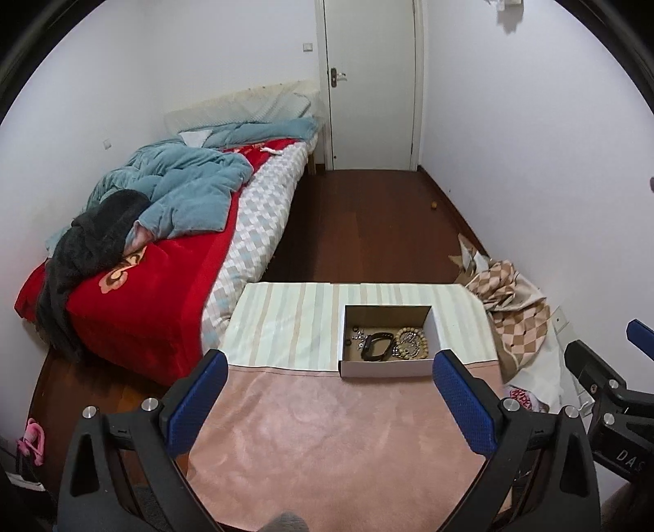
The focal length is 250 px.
<question>Let me check the distance from the table located at (327, 430) to the point at (408, 181).</question>
<answer>2241 mm</answer>
<question>Depth estimate for the table located at (327, 430), please.</question>
<answer>363 mm</answer>
<question>i need the depth for the striped cloth located at (286, 323)</question>
<answer>526 mm</answer>
<question>How far off is the open box located at (388, 366) from whoever took this picture?</question>
<answer>392 mm</answer>
<question>The point at (396, 433) nearer to the lens than the bed located at (155, 311)? (yes/no)</question>
<answer>Yes</answer>
<question>I'd like the distance from the camera to the point at (159, 125).</question>
<answer>1785 mm</answer>
